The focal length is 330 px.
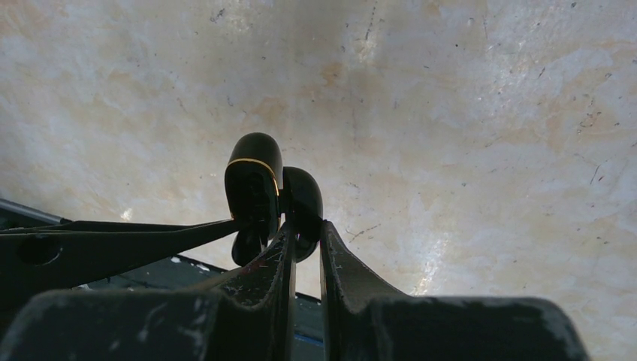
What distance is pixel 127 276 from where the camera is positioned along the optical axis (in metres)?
0.38

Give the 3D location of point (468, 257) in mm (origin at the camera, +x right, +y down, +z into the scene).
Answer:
(107, 53, 230)

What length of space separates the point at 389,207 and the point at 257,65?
127 mm

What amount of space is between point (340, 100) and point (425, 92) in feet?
0.16

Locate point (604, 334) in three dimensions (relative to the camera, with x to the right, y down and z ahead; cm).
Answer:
(20.8, 11.0, 23.4)

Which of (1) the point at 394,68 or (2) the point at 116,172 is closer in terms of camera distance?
(1) the point at 394,68

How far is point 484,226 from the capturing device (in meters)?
0.21

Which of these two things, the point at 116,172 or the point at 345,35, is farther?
the point at 116,172

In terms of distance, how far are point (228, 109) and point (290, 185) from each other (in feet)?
0.36

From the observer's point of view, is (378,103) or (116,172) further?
(116,172)

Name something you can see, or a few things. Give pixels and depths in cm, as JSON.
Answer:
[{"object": "charging case", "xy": [253, 184], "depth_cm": 13.8}]

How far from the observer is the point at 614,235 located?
19.1 centimetres

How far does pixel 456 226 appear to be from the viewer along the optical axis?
219 mm

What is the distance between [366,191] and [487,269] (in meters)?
0.10

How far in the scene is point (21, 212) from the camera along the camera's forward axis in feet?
1.20

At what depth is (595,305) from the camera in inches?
8.75

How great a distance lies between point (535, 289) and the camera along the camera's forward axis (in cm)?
22.9

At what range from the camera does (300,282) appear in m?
0.30
